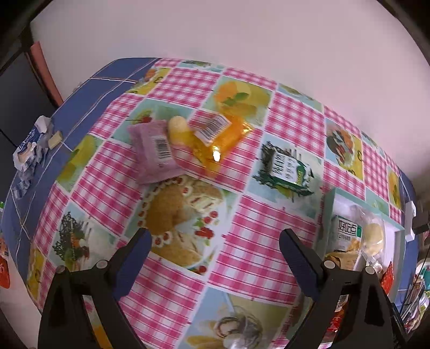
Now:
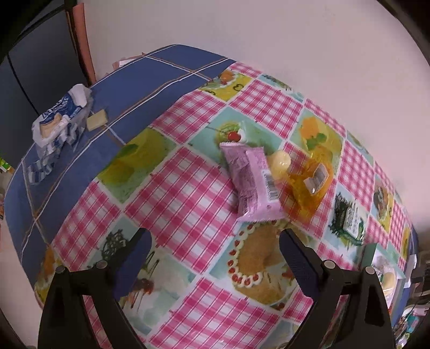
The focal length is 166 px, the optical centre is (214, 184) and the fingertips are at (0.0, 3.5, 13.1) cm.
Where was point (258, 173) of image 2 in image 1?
[148, 139]
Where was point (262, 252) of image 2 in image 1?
[170, 211]
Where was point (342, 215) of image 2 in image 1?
[269, 162]
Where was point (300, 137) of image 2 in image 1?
[214, 102]
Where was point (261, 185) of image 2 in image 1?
[149, 148]
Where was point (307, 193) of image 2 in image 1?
[203, 145]
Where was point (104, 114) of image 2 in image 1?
[59, 134]
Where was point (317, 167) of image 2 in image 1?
[213, 119]
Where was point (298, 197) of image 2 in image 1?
[196, 151]
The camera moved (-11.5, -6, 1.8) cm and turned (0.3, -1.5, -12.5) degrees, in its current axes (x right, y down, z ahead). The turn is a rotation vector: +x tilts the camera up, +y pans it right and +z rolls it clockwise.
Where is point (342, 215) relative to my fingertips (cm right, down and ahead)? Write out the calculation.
Same point in image 1: (269, 162)
Lens distortion: too large to triangulate
Depth: about 20.1 cm
Right of the camera: about 20.3 cm
Down from the camera: about 4.9 cm
Offset = (right, down, depth) - fingertips = (20.3, 4.9, 20.1) - (0.0, 3.5, 13.1) = (20.3, 1.4, 7.0) cm
Would the fingertips close on that exact spot? no
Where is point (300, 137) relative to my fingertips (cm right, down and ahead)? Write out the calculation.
Same point in image 1: (214, 102)
Lens distortion: too large to triangulate
Depth: about 26.2 cm
Right of the camera: about 15.7 cm
Down from the camera: about -8.5 cm
Offset = (right, down, depth) - fingertips = (15.7, -8.5, 26.2) - (0.0, 3.5, 13.1) = (15.7, -12.0, 13.1) cm
Would the fingertips close on that exact spot? no
